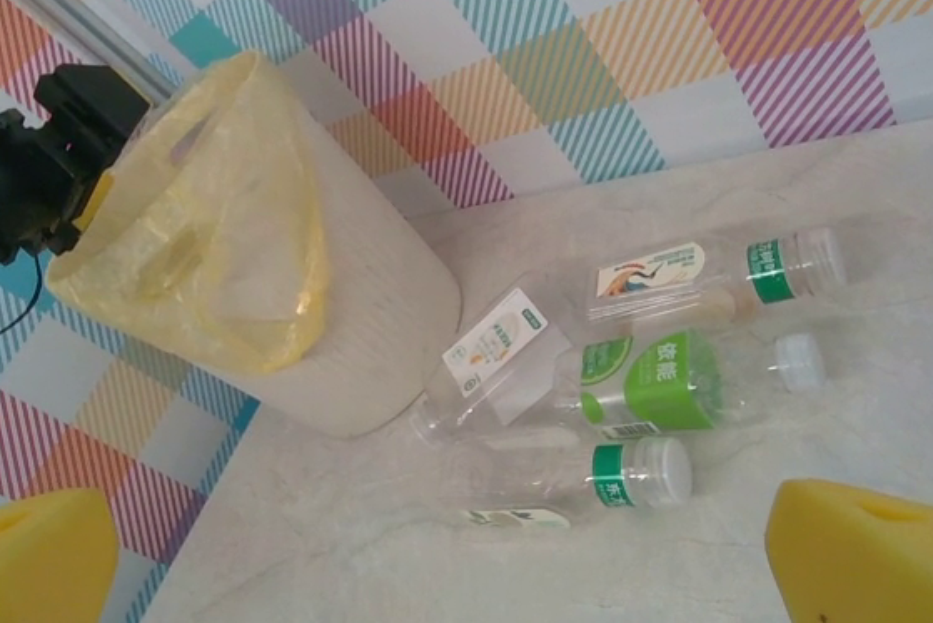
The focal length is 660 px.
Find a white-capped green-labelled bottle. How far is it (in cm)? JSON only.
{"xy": [499, 486], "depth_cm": 49.6}
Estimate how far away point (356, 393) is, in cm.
58.7
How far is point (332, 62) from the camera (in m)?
0.66
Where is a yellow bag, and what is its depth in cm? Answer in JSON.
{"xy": [199, 259], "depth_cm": 46.1}
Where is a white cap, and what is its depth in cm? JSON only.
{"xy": [796, 353], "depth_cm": 36.7}
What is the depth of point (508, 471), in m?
0.50
